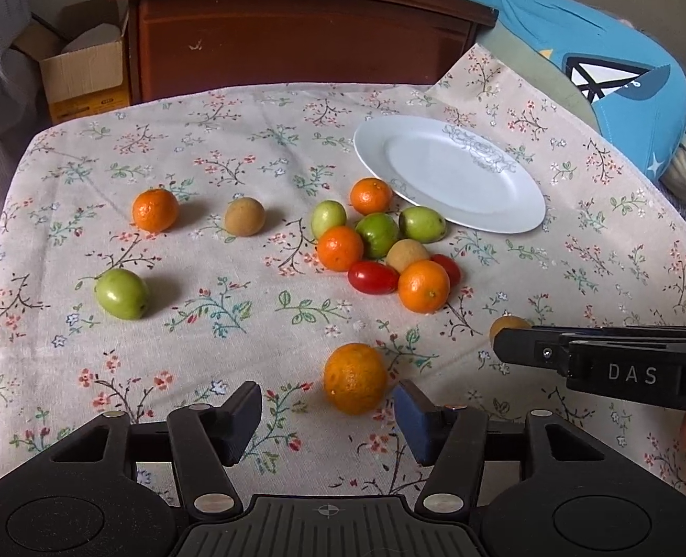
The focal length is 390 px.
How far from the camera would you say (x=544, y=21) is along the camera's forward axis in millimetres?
374

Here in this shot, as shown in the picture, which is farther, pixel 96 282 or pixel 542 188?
pixel 542 188

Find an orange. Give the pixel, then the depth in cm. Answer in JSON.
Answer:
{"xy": [355, 379], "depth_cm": 17.7}

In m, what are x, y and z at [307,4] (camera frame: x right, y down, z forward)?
(-0.037, -0.313, 0.365)

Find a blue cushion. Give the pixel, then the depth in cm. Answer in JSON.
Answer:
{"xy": [606, 70], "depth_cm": 32.3}

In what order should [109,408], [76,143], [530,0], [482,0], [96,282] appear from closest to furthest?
[109,408]
[96,282]
[76,143]
[530,0]
[482,0]

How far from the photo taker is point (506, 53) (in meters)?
0.45

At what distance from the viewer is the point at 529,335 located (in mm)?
180

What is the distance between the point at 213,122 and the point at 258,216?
182 mm

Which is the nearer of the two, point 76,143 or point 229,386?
point 229,386

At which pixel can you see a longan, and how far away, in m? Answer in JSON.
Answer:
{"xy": [245, 216], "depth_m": 0.255}

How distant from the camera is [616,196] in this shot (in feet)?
1.16

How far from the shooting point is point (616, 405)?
219 mm

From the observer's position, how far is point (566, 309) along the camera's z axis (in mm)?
278

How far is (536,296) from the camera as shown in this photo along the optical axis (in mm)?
282

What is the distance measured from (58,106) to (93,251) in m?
0.39

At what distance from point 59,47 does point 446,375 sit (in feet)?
2.57

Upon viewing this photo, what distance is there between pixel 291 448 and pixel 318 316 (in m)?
0.08

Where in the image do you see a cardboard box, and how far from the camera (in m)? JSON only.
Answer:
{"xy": [83, 70], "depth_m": 0.396}

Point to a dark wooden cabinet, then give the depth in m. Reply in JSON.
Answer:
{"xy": [297, 33], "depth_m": 0.392}

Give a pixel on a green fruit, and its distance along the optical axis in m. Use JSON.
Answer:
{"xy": [121, 294], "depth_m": 0.191}

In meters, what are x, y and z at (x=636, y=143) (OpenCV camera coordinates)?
(0.321, -0.151, 0.319)

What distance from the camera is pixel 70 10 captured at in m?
0.49
